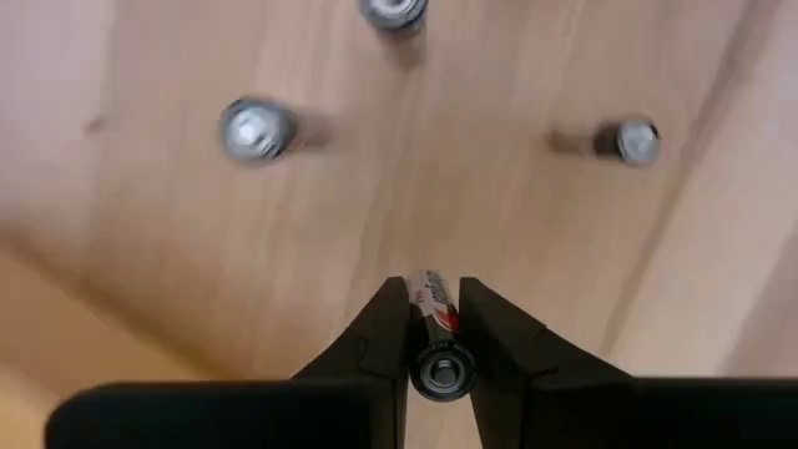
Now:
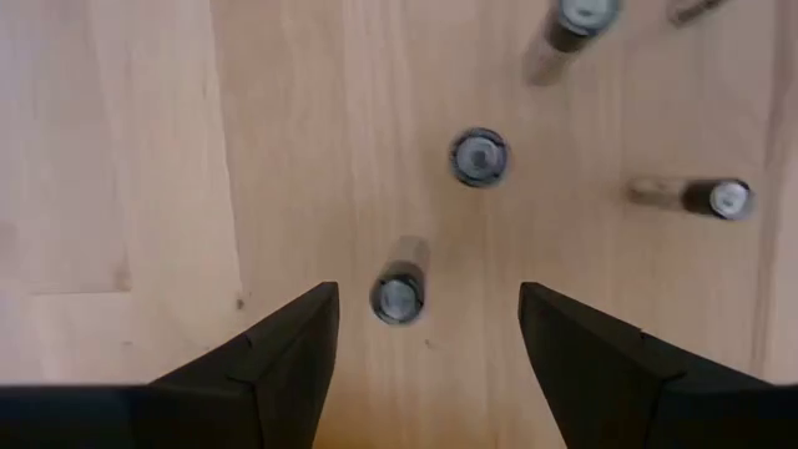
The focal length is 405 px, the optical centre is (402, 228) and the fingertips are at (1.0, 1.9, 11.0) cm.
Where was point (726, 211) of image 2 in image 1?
[631, 151]
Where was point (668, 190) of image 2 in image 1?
[585, 133]
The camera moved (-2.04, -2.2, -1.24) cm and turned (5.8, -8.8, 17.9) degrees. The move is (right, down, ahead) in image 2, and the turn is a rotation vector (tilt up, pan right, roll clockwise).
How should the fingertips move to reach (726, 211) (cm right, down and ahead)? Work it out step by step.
In image 1: (631, 151)
Lens distortion: small
Without the rotation = (631, 151) rotated by (-5.8, 8.8, -17.9) degrees = (681, 105)
Parallax in y = 105 - 211 = -106 px
Pixels from centre = 105 - 228 = -123 px
Depth = (focal length * move down - pixels from centre * move ahead) / parallax = (405 * (-2.2) - (-123) * (-1.24)) / (-106) = (-891 - 152.52) / (-106) = -1043.52 / (-106) = 9.8 cm
Right of the camera ≈ 8.0 cm
Down from the camera ≈ -0.4 cm
From the fingertips = (right, down, depth) - fingertips = (8.0, -0.4, 9.8) - (1.0, 1.9, 11.0) = (7.0, -2.3, -1.2) cm
Between the fingers? no
